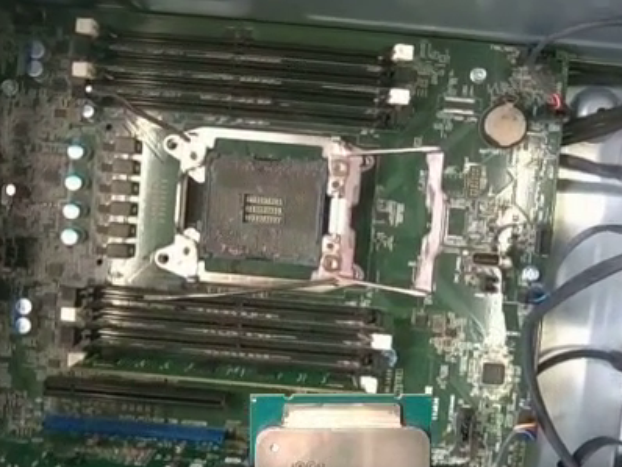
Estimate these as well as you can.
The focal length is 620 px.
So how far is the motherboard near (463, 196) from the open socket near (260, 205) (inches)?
~4.0 inches
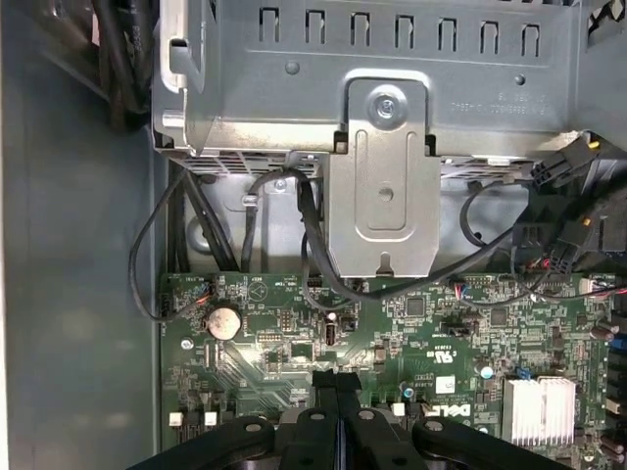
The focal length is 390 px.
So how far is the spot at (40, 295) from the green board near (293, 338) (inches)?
~6.1 inches
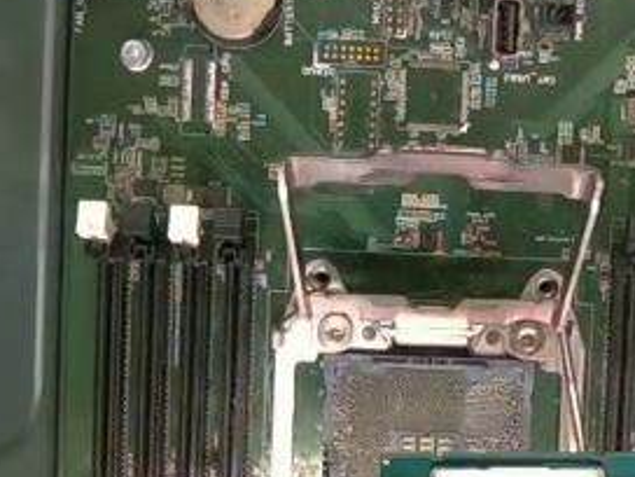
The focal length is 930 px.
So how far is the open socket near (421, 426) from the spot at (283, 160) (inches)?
~2.9 inches
